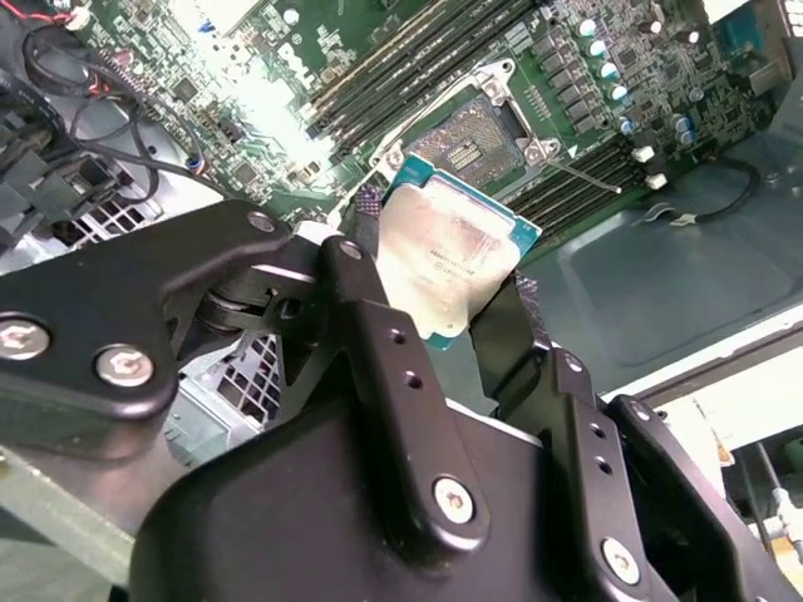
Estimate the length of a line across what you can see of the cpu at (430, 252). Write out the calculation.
Actual size ~ 4.1 cm
Opposite edges: (379, 221), (494, 291)
Size in the image = sqrt((494 - 379)**2 + (291 - 221)**2) = 135 px
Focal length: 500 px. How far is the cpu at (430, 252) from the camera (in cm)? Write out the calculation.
Distance from the camera = focal length * actual size / size in the image = 500 * 4.1 / 135 = 15.2 cm
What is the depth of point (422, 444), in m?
0.07
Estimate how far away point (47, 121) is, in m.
0.25
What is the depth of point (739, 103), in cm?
28.7
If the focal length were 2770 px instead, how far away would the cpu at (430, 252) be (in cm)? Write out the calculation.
Distance from the camera = focal length * actual size / size in the image = 2770 * 4.1 / 135 = 84.1 cm
